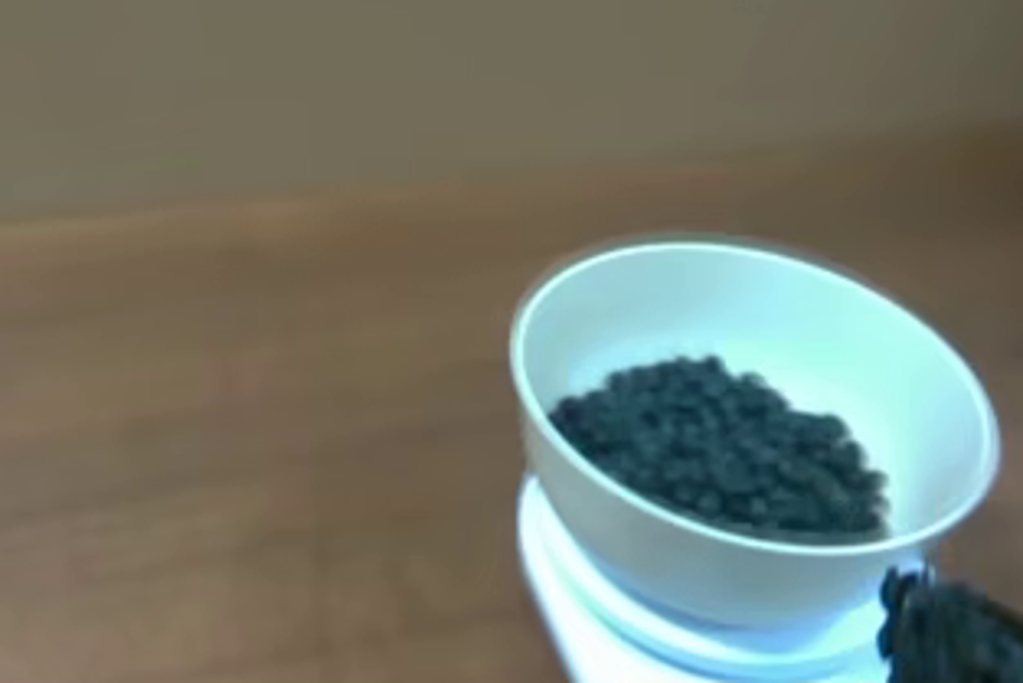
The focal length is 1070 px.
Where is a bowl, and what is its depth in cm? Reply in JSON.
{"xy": [661, 299], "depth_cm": 45.3}
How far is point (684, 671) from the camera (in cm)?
36.9
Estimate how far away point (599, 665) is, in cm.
37.3
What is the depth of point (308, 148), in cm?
65.9
